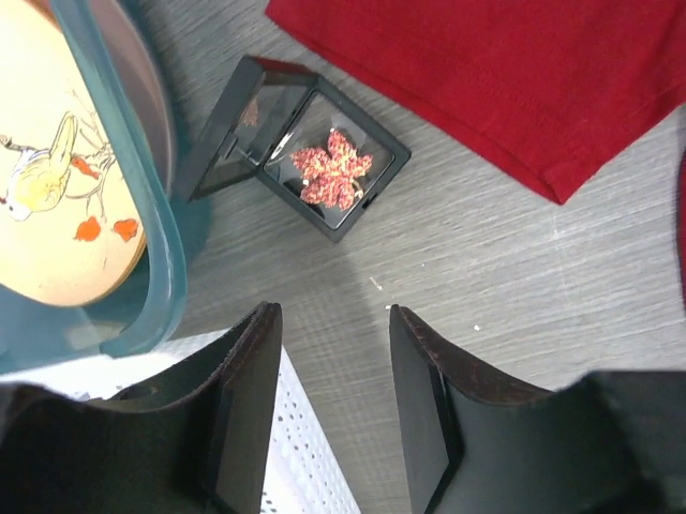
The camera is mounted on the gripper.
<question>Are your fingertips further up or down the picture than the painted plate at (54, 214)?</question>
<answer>down</answer>
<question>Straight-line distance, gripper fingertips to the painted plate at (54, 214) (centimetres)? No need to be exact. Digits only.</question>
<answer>25</answer>
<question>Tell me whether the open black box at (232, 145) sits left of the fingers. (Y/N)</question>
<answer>Y</answer>
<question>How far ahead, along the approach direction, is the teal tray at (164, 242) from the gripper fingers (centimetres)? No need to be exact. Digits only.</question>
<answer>5</answer>
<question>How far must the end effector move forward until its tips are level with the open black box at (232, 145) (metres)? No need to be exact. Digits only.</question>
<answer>0.08</answer>
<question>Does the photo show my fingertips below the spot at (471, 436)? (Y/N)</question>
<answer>N</answer>
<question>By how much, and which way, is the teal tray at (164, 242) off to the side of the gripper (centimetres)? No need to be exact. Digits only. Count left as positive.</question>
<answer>8</answer>
